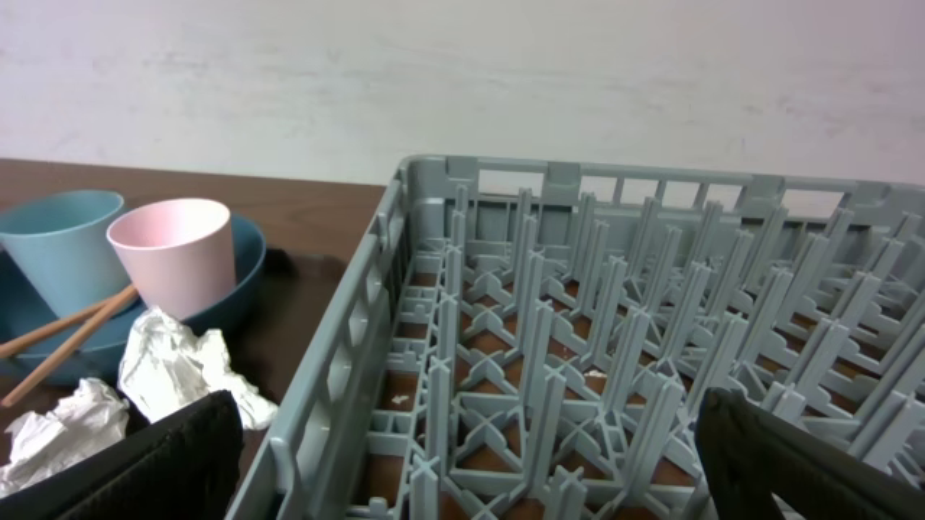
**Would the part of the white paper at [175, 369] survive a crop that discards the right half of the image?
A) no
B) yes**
B) yes

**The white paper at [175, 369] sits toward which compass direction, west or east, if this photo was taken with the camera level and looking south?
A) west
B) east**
B) east

